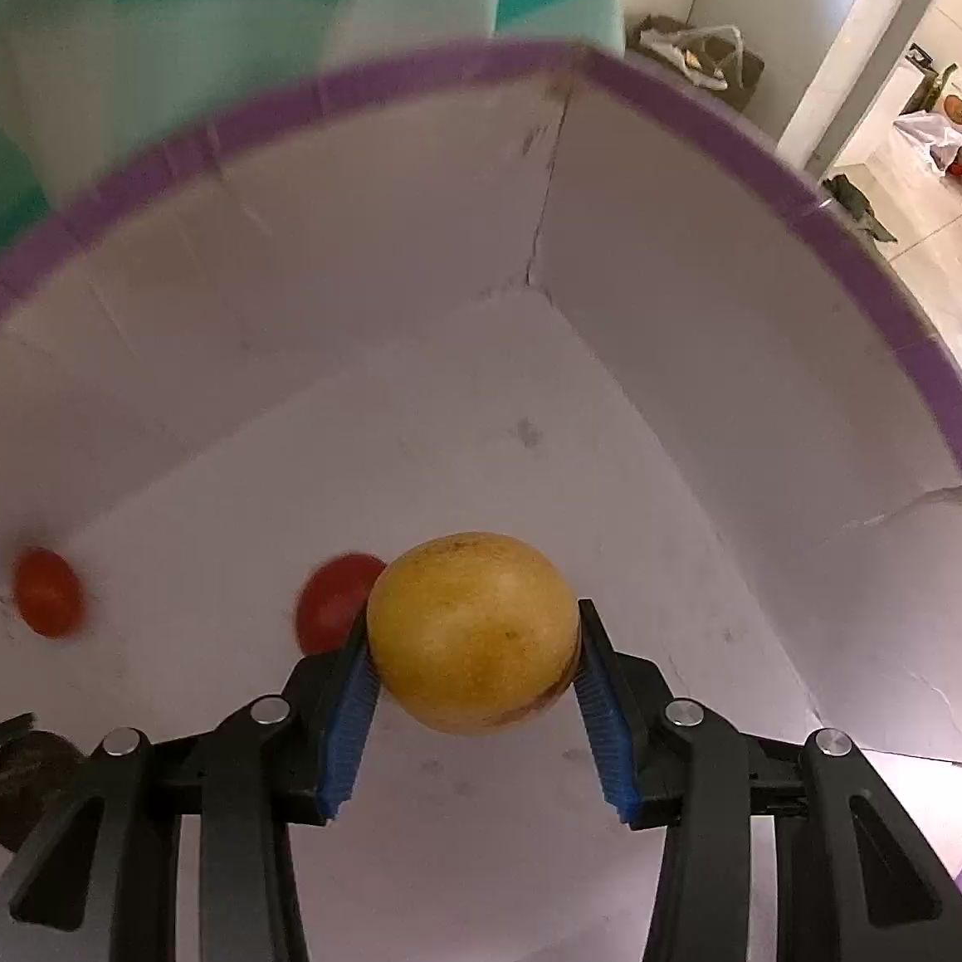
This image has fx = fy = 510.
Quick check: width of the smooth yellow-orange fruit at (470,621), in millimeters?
43
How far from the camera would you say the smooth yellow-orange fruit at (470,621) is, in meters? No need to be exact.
0.09
